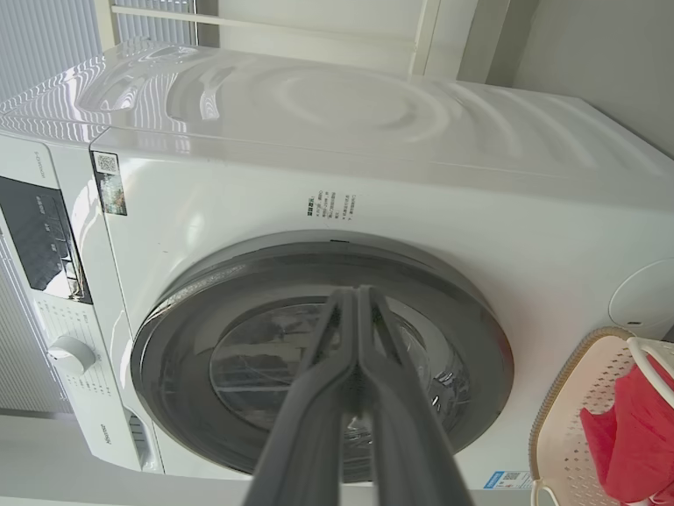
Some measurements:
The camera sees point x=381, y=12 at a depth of 1.172 m.
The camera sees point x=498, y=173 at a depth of 0.456 m.
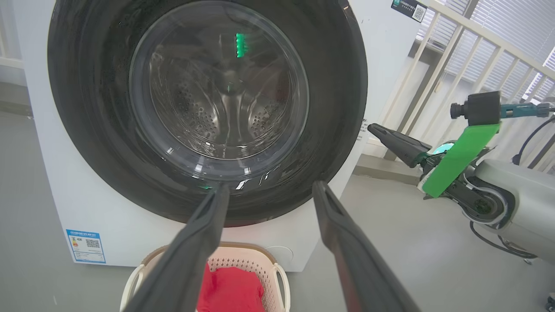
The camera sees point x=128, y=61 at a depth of 0.309 m.
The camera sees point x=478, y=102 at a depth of 0.200 m.
